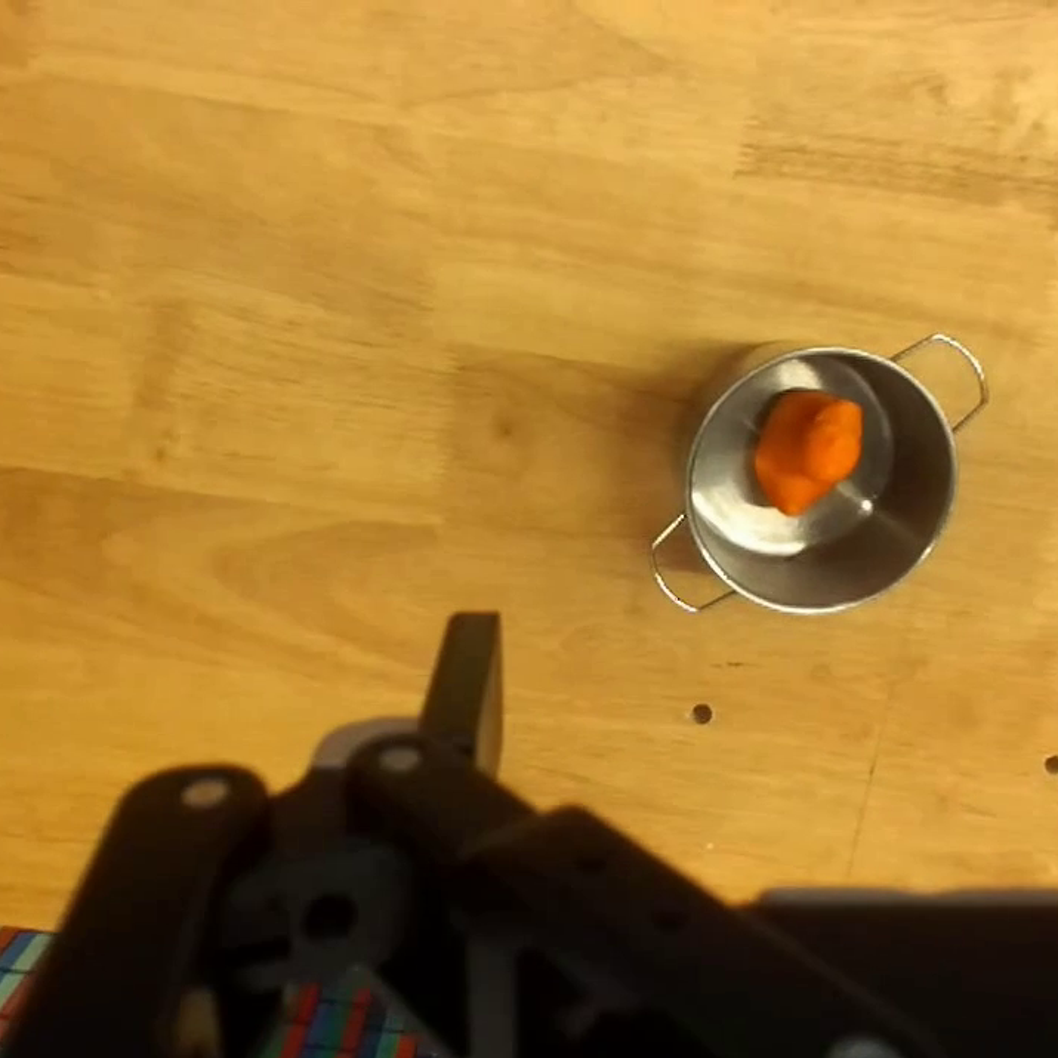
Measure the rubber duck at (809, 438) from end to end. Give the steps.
Actual span ~ 4.9 cm
Opposite edges: (789, 517), (822, 393)
Span in the image = sqrt((822 - 789)**2 + (517 - 393)**2) = 128 px
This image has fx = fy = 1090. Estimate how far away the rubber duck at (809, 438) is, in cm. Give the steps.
Distance from the camera = focal length * actual span / span in the image = 1090 * 4.9 / 128 = 41.7 cm
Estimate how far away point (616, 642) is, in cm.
46.7
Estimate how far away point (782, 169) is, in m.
0.416
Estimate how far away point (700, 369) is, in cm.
43.7
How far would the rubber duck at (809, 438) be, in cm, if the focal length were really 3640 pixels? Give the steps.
Distance from the camera = focal length * actual span / span in the image = 3640 * 4.9 / 128 = 139.3 cm
